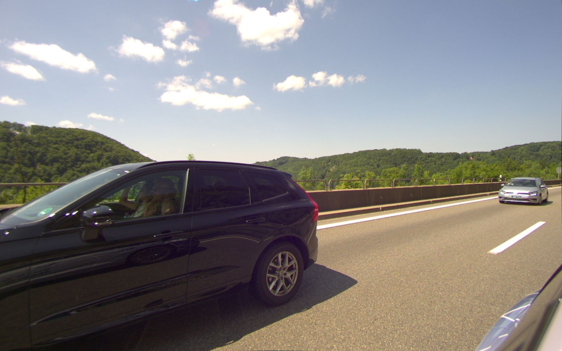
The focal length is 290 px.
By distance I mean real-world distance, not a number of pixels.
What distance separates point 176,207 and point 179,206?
0.04 metres

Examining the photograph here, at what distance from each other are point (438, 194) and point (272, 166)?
16.7 meters

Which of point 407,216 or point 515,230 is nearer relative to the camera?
point 515,230

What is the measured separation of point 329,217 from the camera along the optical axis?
382 inches

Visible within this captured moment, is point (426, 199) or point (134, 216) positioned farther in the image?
point (426, 199)

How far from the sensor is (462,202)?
15554 millimetres

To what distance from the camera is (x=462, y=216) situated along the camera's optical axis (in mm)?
10616

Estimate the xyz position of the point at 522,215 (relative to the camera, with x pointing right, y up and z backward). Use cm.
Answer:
(910, -155, -1080)

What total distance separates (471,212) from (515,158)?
2834 inches

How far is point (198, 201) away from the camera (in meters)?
3.03

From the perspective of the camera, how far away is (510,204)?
50.0ft

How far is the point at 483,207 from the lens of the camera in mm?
13070

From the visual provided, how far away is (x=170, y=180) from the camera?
2654 millimetres

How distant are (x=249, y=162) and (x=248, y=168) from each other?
0.08 meters

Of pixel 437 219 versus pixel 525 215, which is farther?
pixel 525 215

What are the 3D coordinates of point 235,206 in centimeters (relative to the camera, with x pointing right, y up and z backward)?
(-56, -44, -387)

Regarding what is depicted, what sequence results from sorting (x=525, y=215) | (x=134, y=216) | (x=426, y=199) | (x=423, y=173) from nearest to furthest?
(x=134, y=216) < (x=525, y=215) < (x=426, y=199) < (x=423, y=173)

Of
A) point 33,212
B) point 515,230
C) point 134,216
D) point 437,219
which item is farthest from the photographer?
point 437,219

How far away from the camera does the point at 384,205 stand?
39.9ft

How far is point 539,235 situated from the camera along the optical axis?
23.5ft

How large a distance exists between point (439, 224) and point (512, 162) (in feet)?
243

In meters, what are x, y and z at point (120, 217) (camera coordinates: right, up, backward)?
(-2.03, -0.57, -3.76)

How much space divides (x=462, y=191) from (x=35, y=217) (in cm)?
2290
